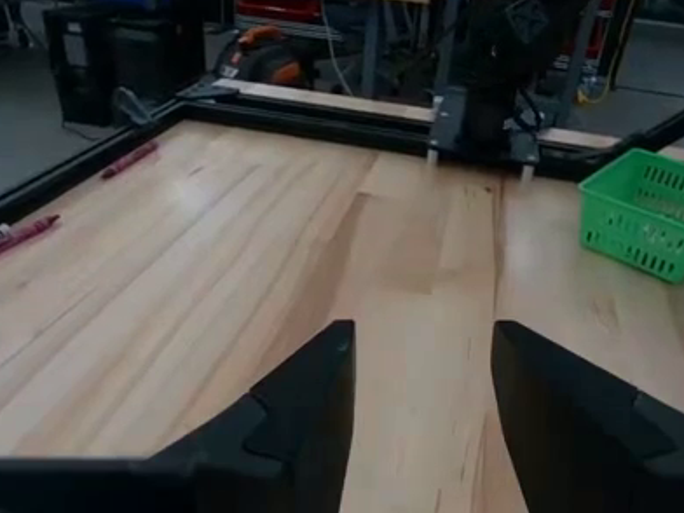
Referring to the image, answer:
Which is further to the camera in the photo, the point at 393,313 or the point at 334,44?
the point at 334,44

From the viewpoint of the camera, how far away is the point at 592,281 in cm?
44.5

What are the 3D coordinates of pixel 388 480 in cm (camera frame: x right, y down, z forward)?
(2.3, 11.2, 28.2)

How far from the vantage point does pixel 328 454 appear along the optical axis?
76mm

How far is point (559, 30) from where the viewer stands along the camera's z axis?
529mm

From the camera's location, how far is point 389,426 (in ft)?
1.022

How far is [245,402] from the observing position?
0.239 ft

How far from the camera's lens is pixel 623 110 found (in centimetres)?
347.4

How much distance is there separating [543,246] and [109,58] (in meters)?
2.855

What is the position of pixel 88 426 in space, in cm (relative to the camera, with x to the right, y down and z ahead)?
(-13.2, 8.9, 30.3)

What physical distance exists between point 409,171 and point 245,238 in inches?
8.73

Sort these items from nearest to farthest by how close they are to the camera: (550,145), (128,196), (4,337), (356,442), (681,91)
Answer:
1. (356,442)
2. (4,337)
3. (128,196)
4. (550,145)
5. (681,91)

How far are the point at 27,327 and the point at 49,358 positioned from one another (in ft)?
0.125

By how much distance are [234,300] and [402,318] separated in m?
0.118

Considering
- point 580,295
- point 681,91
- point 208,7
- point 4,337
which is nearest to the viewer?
point 4,337

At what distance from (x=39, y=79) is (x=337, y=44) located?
1.863 meters

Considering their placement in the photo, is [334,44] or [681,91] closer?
[334,44]

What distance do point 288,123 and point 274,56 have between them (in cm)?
167.5

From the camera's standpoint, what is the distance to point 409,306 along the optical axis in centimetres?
40.5

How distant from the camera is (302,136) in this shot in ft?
2.229

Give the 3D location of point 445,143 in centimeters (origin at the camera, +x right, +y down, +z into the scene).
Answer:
(11.8, -12.7, 63.0)

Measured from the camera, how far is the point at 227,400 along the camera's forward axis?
324 mm
